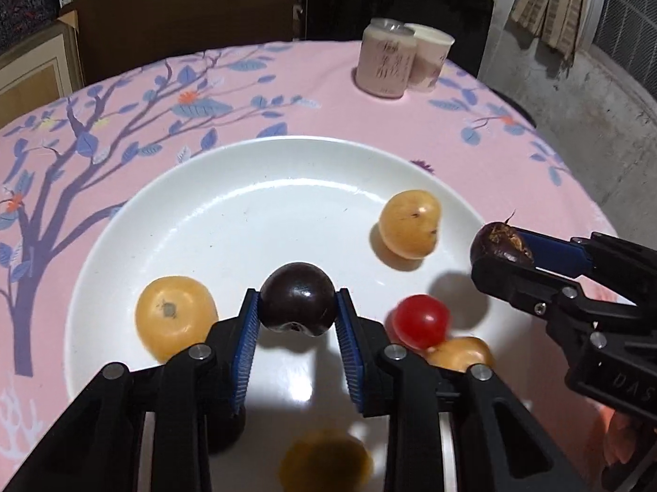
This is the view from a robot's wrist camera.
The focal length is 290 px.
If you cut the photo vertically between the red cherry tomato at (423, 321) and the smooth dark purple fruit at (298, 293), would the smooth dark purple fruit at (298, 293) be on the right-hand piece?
No
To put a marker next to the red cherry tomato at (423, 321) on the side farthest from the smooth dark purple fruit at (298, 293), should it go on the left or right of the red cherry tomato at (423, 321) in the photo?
Right
